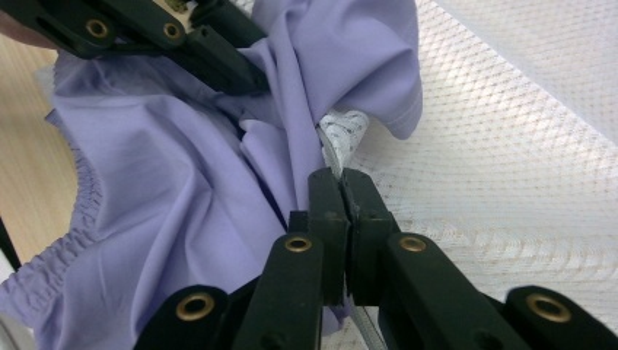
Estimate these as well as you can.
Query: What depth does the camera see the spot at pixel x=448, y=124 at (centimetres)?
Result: It's about 21.4 centimetres away.
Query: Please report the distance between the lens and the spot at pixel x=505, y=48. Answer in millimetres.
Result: It's roughly 226 millimetres from the lens.
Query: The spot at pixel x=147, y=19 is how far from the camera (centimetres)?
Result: Its depth is about 10.7 centimetres.
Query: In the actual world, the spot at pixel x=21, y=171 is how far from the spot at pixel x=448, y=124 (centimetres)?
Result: Best guess: 28.5 centimetres.
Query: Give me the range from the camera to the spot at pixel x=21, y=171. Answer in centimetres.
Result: I'd say 20.7 centimetres.
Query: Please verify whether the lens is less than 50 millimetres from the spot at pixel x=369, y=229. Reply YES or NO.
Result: NO
